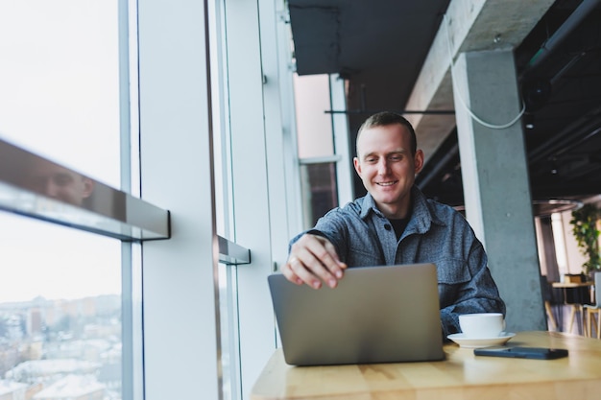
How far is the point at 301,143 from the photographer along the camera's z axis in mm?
7246

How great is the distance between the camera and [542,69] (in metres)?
5.53

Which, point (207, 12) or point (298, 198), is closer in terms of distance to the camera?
point (207, 12)

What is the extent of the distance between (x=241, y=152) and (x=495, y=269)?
2455mm

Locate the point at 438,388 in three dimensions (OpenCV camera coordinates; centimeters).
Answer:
(22, 31, 90)

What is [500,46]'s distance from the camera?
465 centimetres

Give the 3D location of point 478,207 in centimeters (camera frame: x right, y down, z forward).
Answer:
(144, 6, 447)

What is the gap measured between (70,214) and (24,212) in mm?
86

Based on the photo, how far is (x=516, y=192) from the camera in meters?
4.47

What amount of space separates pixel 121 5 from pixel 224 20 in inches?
64.7

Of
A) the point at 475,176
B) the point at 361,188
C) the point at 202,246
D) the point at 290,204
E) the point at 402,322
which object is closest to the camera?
the point at 402,322

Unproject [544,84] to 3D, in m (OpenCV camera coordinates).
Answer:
(2.41, -1.14, 5.46)

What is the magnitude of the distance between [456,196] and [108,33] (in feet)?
43.8

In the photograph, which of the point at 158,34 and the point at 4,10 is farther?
the point at 158,34

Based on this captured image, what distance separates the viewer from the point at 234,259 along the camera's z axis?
8.24ft

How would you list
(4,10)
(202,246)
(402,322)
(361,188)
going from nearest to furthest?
(4,10) < (402,322) < (202,246) < (361,188)

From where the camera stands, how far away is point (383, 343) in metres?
1.14

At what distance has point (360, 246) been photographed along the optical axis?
1.99 meters

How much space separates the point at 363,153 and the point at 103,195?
1226mm

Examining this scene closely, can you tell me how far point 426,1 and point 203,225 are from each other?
162 inches

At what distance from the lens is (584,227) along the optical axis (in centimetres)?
1634

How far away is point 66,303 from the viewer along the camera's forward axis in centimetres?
106
